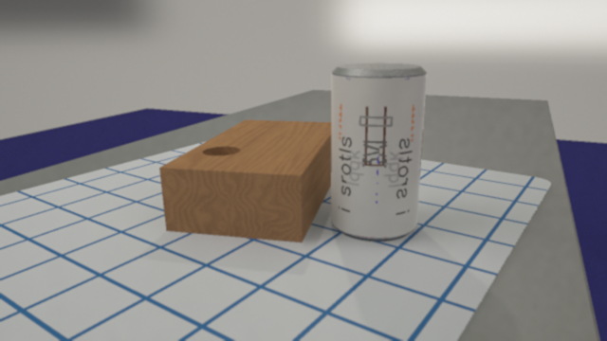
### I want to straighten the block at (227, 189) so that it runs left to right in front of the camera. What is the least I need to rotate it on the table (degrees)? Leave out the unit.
77

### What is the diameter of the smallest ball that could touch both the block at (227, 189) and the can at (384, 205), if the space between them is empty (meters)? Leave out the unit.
0.015

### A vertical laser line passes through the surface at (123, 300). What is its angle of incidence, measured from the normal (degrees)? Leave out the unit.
0

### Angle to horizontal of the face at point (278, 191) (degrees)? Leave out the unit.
90

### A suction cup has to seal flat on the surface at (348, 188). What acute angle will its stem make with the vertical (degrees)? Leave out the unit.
90

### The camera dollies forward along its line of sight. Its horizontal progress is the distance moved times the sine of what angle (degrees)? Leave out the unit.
73

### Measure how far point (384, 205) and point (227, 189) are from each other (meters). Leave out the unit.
0.113

